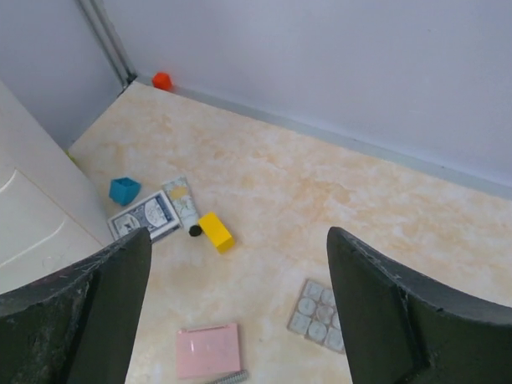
With col = 1 - int(2 * x / width), which index would the blue-grey patterned card box seen at <145, 215> get, column 0 or column 1?

column 1

If the camera had to face away from the blue-grey patterned card box seen at <145, 215>, which way would it rotate, left or right?

right

